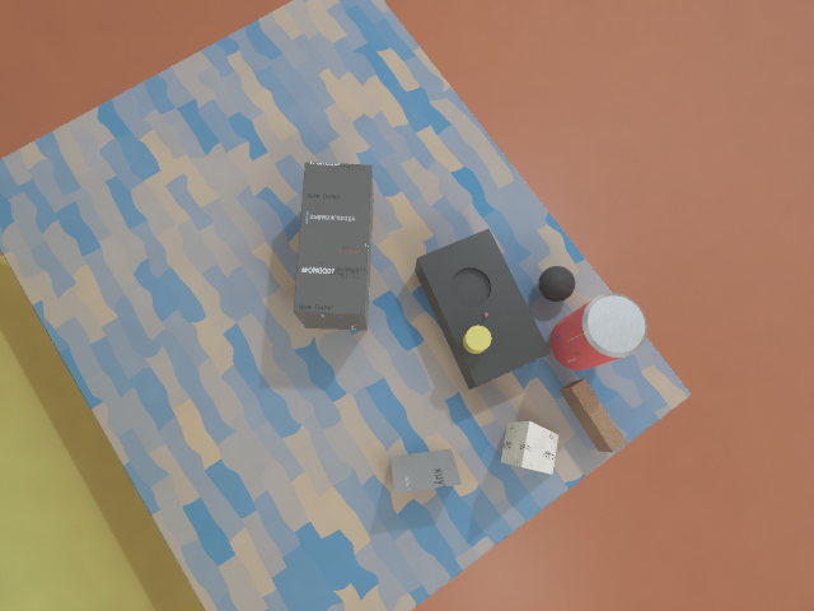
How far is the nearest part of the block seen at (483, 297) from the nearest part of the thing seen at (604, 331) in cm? 1.8
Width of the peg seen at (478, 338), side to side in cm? 2.7
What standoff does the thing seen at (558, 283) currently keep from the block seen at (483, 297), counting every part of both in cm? 3.3
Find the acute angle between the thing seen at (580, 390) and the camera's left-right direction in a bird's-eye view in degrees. 59
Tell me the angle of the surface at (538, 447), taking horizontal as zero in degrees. 59
